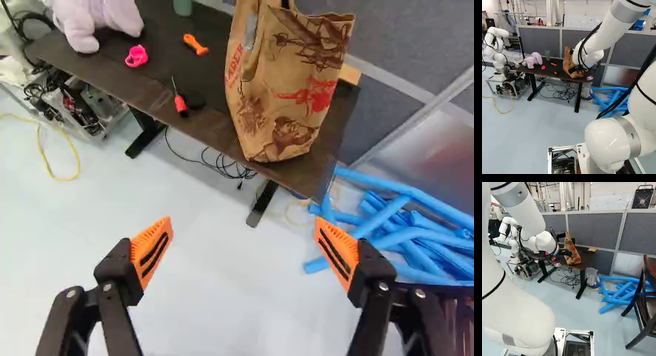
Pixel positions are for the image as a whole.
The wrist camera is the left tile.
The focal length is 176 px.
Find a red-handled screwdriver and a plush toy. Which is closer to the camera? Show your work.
Red-handled screwdriver: at (179, 106), depth ≈ 48.4 cm
Plush toy: at (97, 22), depth ≈ 55.6 cm
Depths: 48.4 < 55.6
Answer: red-handled screwdriver
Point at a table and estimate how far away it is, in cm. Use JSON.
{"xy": [326, 164], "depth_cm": 48.9}
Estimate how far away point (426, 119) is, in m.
0.719
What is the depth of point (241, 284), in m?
0.916
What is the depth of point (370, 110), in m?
0.808
